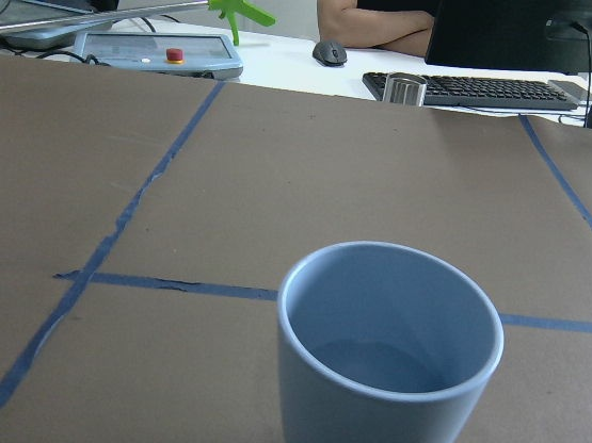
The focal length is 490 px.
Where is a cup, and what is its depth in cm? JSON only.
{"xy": [389, 346], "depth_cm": 22.0}
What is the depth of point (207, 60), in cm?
93.5
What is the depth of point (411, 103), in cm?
68.7
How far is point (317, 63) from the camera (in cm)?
110.3
